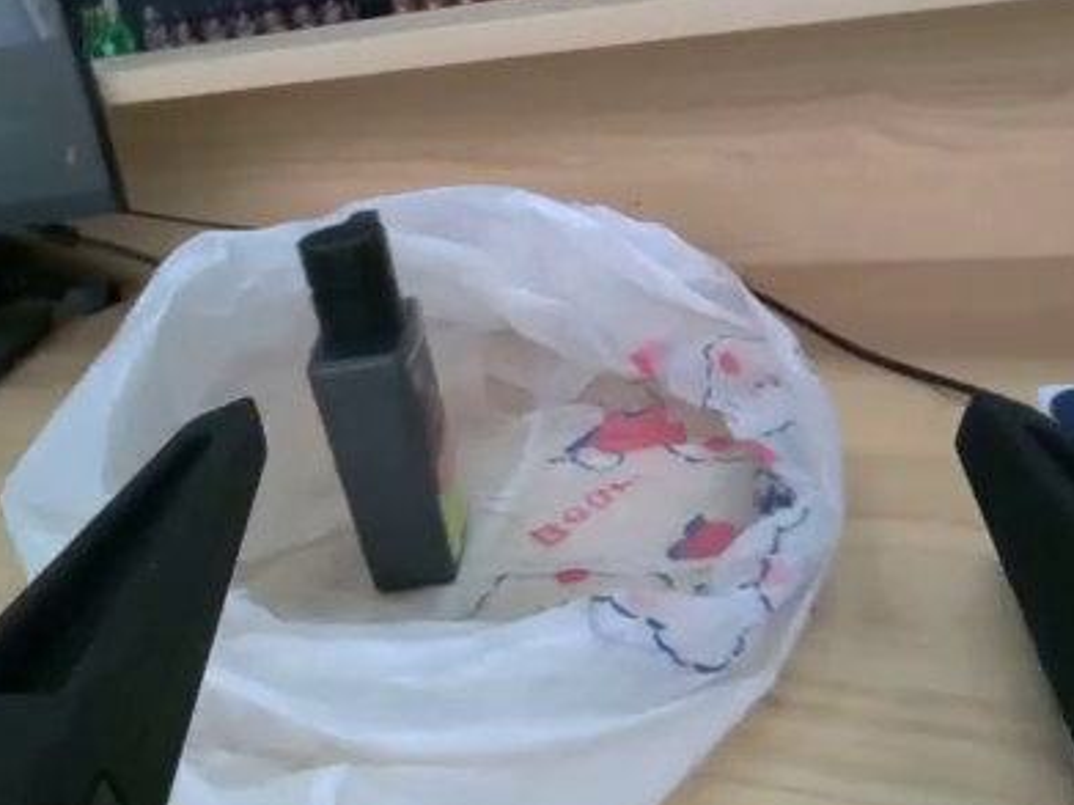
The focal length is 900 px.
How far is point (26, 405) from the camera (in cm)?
58.2
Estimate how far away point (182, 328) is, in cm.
34.1
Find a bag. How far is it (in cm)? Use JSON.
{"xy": [454, 732], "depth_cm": 25.9}
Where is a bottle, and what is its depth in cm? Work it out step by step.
Pixel: (374, 383)
Edges: (337, 226), (421, 587)
Size in pixels = √((421 - 337)² + (587 - 226)²) = 371 px
Physical size ≈ 14.2 cm
Distance = focal length × physical size / size in pixels = 900 × 14.2 / 371 = 34.4 cm
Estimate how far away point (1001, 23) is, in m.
0.485
